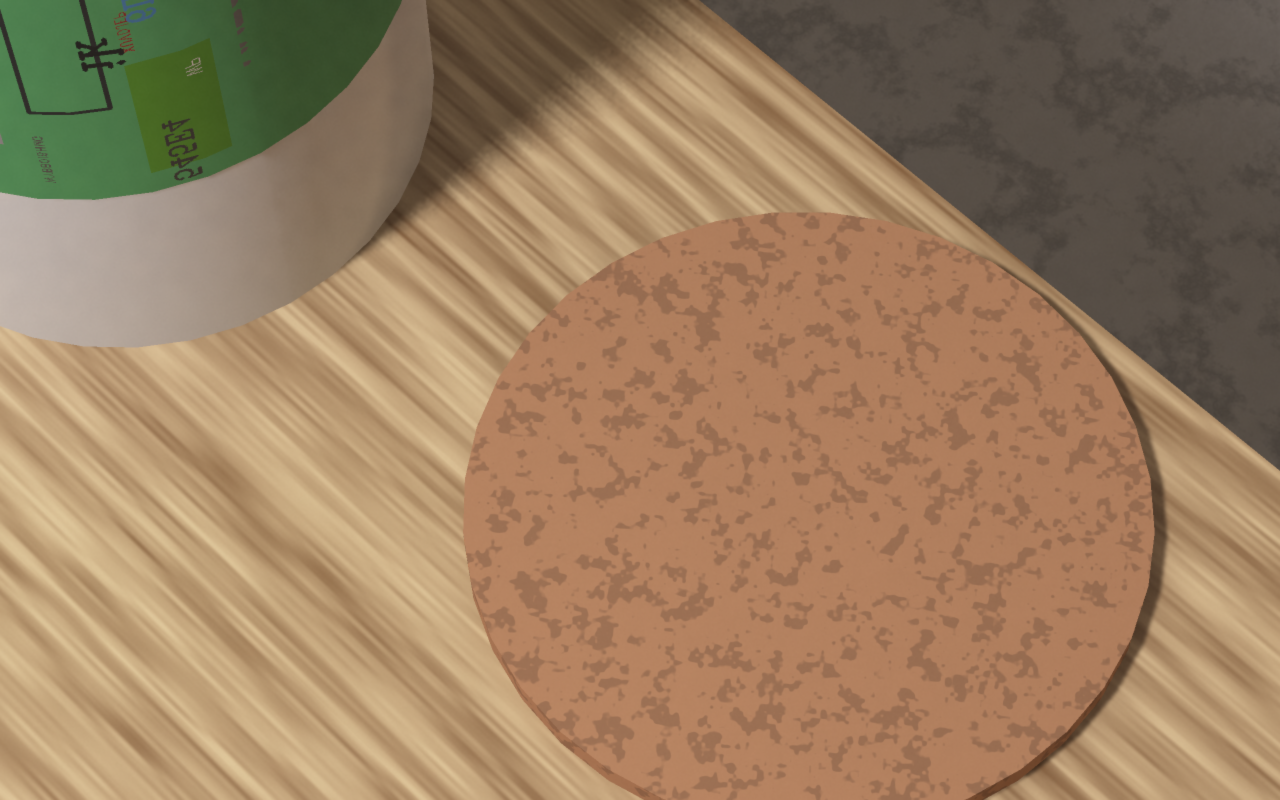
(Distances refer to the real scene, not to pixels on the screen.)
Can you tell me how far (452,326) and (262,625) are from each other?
2.10 inches

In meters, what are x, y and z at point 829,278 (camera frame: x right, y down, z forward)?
(0.027, -0.017, 0.473)

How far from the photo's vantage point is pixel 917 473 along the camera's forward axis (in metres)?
0.46

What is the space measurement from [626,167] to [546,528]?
6.2 centimetres

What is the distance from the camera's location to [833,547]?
17.80 inches

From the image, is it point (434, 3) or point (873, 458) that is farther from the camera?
point (434, 3)

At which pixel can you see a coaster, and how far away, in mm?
(808,517), 454 mm

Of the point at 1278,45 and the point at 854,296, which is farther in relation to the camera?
the point at 1278,45

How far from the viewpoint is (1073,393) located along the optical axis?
463mm

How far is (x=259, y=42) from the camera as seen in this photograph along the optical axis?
0.42 meters

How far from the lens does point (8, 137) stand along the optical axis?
1.394 ft

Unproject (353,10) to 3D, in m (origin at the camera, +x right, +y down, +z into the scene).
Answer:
(-0.038, -0.051, 0.435)

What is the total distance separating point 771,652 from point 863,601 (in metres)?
0.01

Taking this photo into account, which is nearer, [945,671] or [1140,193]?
[945,671]

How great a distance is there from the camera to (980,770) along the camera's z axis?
436 mm

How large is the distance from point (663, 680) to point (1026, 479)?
0.06 meters

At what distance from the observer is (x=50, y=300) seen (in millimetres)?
462

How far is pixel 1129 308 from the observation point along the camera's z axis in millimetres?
1554
